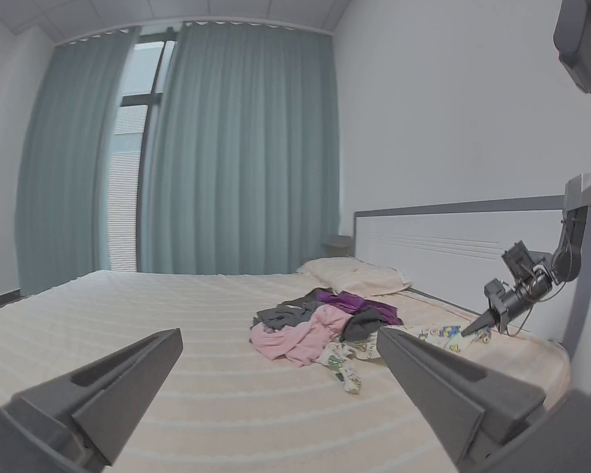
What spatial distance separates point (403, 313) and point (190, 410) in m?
0.836

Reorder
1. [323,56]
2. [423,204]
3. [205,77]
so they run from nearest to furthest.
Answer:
1. [423,204]
2. [205,77]
3. [323,56]

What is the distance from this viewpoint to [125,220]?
153.7cm

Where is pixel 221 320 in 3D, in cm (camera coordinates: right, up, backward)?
(-27.3, -31.9, -74.5)

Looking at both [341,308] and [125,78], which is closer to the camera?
[341,308]

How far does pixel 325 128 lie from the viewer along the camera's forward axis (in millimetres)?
1892

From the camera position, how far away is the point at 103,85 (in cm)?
128.3

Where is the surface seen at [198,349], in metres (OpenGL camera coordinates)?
(-0.274, -0.332, -0.542)

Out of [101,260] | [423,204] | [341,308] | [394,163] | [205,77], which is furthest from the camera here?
[205,77]

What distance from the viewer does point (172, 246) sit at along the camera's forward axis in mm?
1599

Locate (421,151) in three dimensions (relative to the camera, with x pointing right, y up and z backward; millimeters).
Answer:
(670, 439, -990)

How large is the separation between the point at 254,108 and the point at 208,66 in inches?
25.60

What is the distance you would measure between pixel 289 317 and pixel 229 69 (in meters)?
2.135

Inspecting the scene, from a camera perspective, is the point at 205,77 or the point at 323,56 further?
the point at 323,56

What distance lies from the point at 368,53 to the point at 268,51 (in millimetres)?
1015

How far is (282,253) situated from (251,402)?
1.495m

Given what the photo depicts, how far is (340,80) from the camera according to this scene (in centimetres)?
179.8

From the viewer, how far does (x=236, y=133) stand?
1669mm

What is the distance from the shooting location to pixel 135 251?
5.182 feet

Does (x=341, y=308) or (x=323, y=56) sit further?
(x=323, y=56)

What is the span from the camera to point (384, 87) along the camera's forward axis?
1.206 m

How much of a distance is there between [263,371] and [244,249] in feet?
4.394

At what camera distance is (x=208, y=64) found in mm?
1551
